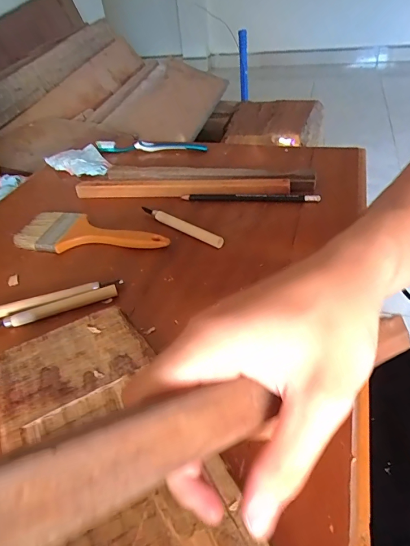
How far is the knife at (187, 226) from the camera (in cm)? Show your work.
Opposite edges: (141, 208), (223, 244)
Physical span across the view ~ 10.8 cm
Apparent span = sqrt((223 - 141)**2 + (244 - 208)**2) = 90 px
Focal length ~ 380 px
Depth = focal length * physical span / apparent span = 380 * 10.8 / 90 = 45.6 cm
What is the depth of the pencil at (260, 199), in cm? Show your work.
Opposite edges: (181, 198), (321, 198)
Physical span across the view ~ 18.0 cm
Apparent span = 321 - 181 = 140 px
Depth = focal length * physical span / apparent span = 380 * 18.0 / 140 = 48.9 cm
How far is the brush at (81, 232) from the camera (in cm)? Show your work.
Opposite edges: (13, 238), (169, 239)
Physical span across the view ~ 18.8 cm
Apparent span = sqrt((169 - 13)**2 + (239 - 238)**2) = 156 px
Depth = focal length * physical span / apparent span = 380 * 18.8 / 156 = 45.8 cm
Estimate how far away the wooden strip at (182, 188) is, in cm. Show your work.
Opposite edges: (76, 190), (291, 186)
Physical span across the view ~ 29.1 cm
Apparent span = sqrt((291 - 76)**2 + (190 - 186)**2) = 215 px
Depth = focal length * physical span / apparent span = 380 * 29.1 / 215 = 51.4 cm
